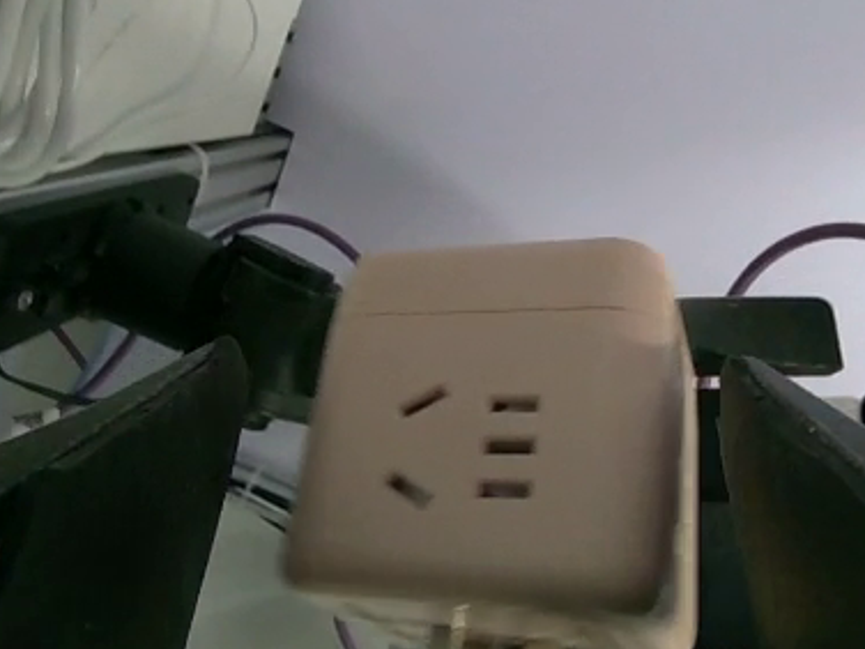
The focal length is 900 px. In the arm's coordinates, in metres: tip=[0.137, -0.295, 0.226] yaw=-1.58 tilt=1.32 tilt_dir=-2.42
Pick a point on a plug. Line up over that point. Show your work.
Plug: pixel (500, 484)
Where the gripper would land: (385, 329)
Gap right in the image: about -0.009 m (as if seen from straight overhead; perspective puts the point's pixel right of the landing spot)
Gap up in the image: about 0.024 m (as if seen from straight overhead; perspective puts the point's pixel below the landing spot)
Image right, in the arm's axes = (cos(yaw), sin(yaw)) = (cos(-1.58), sin(-1.58)) = (-0.009, -1.000)
Image up, in the arm's axes = (-sin(yaw), cos(yaw)) = (1.000, -0.009)
Move = gap right * image right + gap up * image up = -0.009 * (-0.009, -1.000) + 0.024 * (1.000, -0.009) = (0.024, 0.009) m
New position = tip + move = (0.137, -0.295) + (0.024, 0.009) = (0.161, -0.286) m
Length of the move = sqrt(0.024^2 + 0.009^2) = 0.026 m
Already lined up (within 0.02 m)? 0.026 >= 0.02, so no
